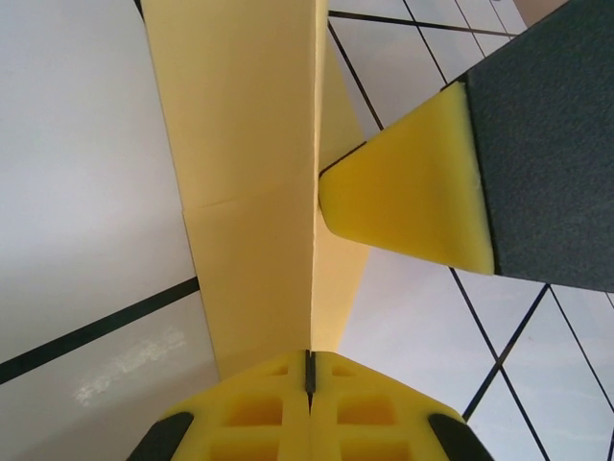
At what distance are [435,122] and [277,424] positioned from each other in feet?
0.209

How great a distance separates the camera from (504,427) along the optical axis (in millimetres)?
175

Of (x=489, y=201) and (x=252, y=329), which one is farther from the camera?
(x=252, y=329)

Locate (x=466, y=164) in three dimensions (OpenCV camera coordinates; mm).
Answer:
(29, -12, 67)

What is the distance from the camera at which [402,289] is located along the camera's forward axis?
0.163 m

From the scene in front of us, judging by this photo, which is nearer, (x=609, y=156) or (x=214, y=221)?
(x=609, y=156)

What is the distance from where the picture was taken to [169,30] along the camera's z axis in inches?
5.06

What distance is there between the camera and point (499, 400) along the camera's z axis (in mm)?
180

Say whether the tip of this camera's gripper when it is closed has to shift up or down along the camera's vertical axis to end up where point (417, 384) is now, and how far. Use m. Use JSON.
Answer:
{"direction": "down", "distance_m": 0.026}

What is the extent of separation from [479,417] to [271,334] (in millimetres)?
117

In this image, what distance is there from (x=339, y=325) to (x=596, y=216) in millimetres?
89

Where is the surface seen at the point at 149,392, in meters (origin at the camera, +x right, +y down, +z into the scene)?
(-0.039, 0.040, 0.094)

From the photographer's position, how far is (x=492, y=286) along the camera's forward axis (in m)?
0.210

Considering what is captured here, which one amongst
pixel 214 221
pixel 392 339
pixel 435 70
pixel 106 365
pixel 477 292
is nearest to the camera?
pixel 106 365

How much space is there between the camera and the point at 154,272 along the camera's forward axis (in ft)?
0.341

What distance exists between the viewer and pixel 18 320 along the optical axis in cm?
8.3

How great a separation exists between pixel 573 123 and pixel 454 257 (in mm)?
30

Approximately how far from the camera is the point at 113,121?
11.0cm

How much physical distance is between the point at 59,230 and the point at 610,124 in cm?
11.7

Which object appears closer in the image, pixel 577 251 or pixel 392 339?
pixel 577 251

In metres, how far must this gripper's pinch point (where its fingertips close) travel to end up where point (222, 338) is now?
0.029

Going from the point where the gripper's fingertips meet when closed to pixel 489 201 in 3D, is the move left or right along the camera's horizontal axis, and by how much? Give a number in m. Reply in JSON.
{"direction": "right", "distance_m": 0.032}

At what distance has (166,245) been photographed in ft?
0.355

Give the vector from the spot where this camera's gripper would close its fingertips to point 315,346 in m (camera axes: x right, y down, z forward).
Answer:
(0.002, 0.004, 0.033)

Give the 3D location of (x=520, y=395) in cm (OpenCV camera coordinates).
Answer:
(11.0, 8.3, 19.2)

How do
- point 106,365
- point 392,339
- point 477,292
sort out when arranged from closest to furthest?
point 106,365 → point 392,339 → point 477,292

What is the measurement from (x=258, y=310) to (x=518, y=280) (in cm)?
19.0
